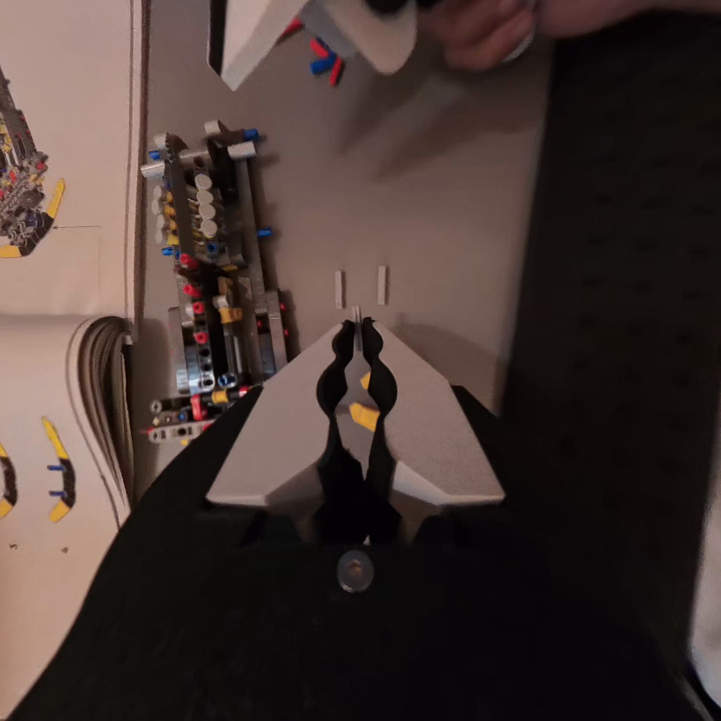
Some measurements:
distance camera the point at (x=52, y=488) 7.4 in
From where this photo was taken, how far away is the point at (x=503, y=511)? 2.5 in
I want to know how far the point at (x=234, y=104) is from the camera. 7.8 in
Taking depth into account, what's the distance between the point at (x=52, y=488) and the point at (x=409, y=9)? 12.3 in
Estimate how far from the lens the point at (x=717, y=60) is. 6.0 in
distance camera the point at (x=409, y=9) 4.6 in
